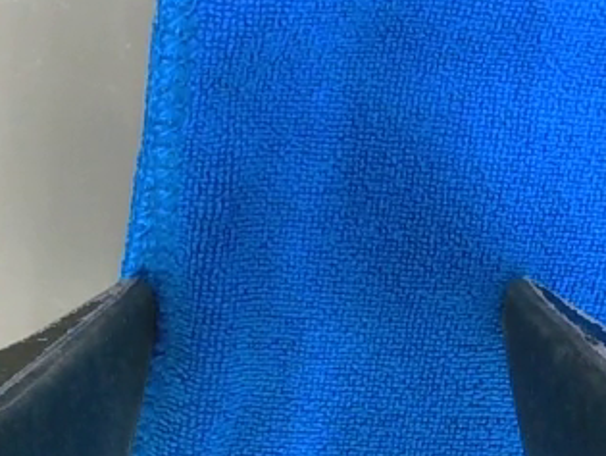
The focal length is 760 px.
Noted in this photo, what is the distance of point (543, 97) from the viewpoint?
13.4 centimetres

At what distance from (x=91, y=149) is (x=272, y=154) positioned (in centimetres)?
4.0

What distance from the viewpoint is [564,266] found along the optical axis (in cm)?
14.0

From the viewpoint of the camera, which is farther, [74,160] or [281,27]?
[74,160]

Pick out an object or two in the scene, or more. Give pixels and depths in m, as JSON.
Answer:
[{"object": "cloth", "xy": [328, 287], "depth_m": 0.139}]

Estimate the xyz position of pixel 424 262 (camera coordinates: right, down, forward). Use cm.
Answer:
(2.2, 0.6, 13.9)

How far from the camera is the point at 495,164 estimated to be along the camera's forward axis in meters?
0.135

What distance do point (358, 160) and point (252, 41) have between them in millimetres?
28

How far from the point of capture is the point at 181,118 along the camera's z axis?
0.133 meters

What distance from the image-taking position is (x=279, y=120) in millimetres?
133

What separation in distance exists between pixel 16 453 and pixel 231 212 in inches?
2.31

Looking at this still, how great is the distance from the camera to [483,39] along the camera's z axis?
5.19 inches

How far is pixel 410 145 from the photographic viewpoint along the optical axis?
134mm

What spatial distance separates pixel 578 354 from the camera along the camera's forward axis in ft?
0.339

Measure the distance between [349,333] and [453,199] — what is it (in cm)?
3.1

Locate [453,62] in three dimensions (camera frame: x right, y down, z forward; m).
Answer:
(0.027, -0.030, 0.132)
